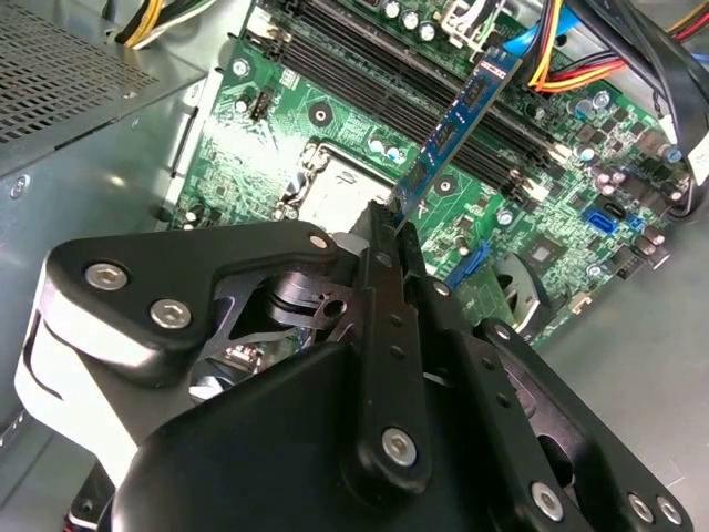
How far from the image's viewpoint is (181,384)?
0.075m

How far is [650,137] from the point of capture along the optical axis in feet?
0.705

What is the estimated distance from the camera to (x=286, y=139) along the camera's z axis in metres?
0.227

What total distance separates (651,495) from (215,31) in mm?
237

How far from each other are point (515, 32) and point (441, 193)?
0.082 metres

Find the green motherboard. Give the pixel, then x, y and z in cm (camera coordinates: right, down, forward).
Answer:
(554,211), at (11.1, -2.8, 24.0)

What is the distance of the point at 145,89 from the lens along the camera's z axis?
6.74 inches

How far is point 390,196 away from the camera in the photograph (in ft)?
0.583

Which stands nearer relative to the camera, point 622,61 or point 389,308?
point 389,308

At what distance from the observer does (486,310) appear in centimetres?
21.5

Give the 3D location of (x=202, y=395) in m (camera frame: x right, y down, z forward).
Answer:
(-0.082, 0.072, 0.238)

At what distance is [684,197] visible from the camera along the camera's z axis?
0.195 meters

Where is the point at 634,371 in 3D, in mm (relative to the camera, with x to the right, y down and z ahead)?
(144, 56, 223)

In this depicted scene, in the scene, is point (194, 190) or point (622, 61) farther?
point (194, 190)

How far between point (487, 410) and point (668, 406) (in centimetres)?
17.0

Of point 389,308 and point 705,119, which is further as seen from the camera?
point 705,119

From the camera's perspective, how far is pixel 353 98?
211 mm

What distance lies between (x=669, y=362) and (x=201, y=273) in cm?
22.3
